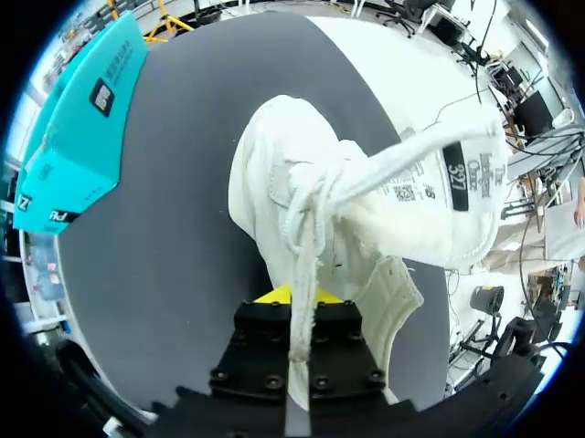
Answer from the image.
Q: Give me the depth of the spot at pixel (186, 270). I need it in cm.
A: Around 18.7 cm.
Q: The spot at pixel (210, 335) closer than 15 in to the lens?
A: yes
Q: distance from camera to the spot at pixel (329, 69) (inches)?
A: It's roughly 9.7 in from the lens.
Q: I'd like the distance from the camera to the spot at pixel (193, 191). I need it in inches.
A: About 7.9 in from the camera.
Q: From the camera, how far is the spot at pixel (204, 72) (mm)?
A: It's roughly 227 mm from the lens.
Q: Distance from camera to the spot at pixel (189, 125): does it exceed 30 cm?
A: no
